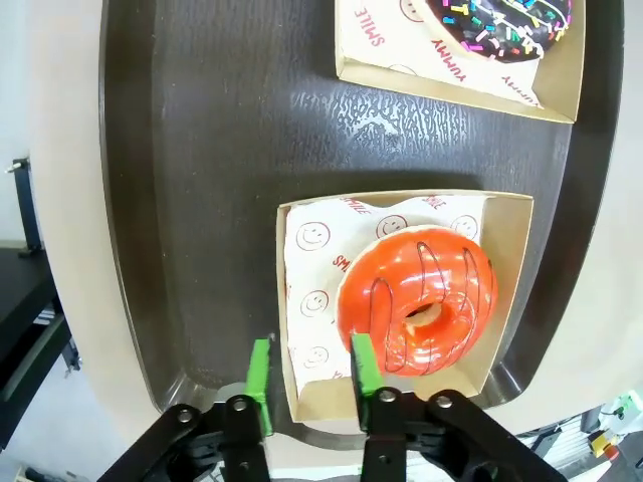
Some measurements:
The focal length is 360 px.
Input: Tell which is farther away: the point at (470, 284) or the point at (474, 368).
1) the point at (470, 284) 2) the point at (474, 368)
Output: 2
Input: how far away is the point at (218, 369) from the camera in this shot
1) 4.9 inches 2) 9.3 inches
Output: 2
Input: Does the gap between the lens and the point at (149, 35) exceed 9.9 inches?
1) No 2) Yes
Output: 1
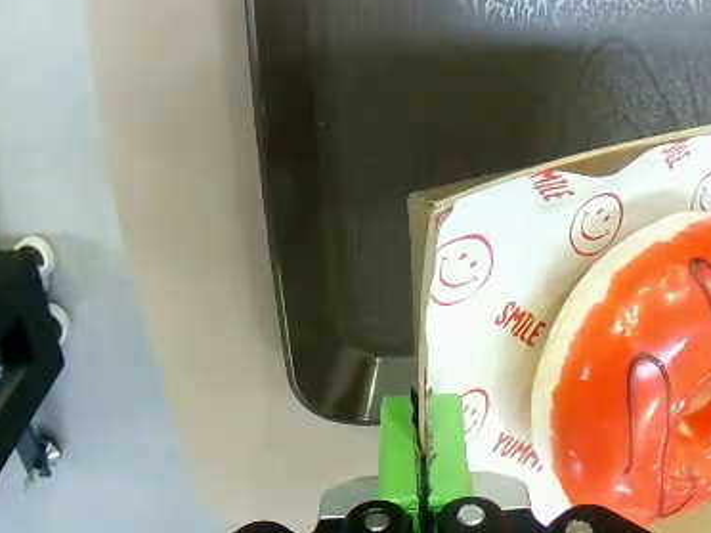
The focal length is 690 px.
Input: Tell which is farther away: the point at (125, 142) or the point at (109, 298).
1) the point at (125, 142) 2) the point at (109, 298)
Output: 2
Input: how far away is the point at (43, 377) from the camera in this shot
1) 48.1 inches 2) 32.9 inches 3) 22.4 inches 4) 70.5 inches
Output: 1
Input: Does the gap between the lens and the point at (335, 270) exceed 6 inches?
1) Yes 2) No
Output: 1
